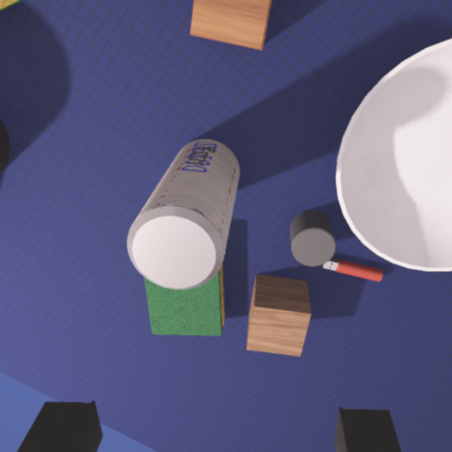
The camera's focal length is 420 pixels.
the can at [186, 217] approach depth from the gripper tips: 12.9 cm
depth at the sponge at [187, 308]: 38.0 cm
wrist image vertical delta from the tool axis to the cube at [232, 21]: 7.8 cm up
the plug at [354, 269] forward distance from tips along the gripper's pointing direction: 25.0 cm
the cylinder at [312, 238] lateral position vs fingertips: 4.7 cm right
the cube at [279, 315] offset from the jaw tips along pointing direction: 21.4 cm
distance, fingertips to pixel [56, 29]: 30.6 cm
